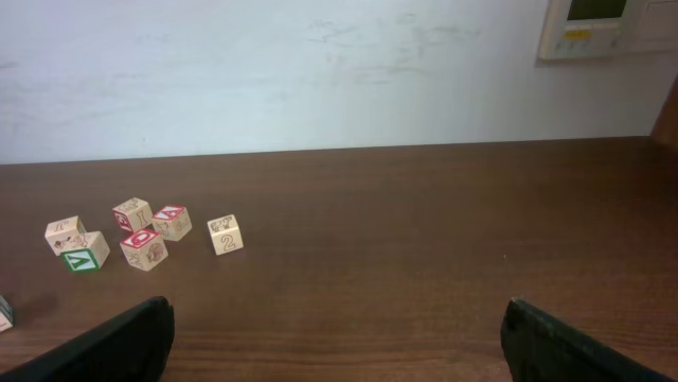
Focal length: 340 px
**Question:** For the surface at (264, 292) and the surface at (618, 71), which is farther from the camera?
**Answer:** surface at (618, 71)

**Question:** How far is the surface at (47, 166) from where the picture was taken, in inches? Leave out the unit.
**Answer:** 24.7

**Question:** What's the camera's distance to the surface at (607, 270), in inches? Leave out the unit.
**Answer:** 13.3

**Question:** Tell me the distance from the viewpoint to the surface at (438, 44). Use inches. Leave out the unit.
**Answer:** 21.5

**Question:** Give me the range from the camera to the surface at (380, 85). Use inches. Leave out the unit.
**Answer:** 22.7

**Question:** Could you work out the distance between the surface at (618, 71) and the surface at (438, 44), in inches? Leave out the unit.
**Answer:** 12.4

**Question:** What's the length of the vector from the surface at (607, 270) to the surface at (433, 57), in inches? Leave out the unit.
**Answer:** 15.0

